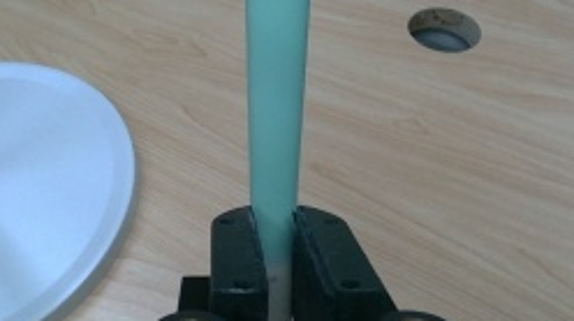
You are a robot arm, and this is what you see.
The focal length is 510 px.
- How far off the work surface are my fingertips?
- Approximately 13.1 cm.
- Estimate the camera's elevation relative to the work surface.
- Approximately 22.9 cm.
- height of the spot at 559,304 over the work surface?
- Approximately 0.0 cm.
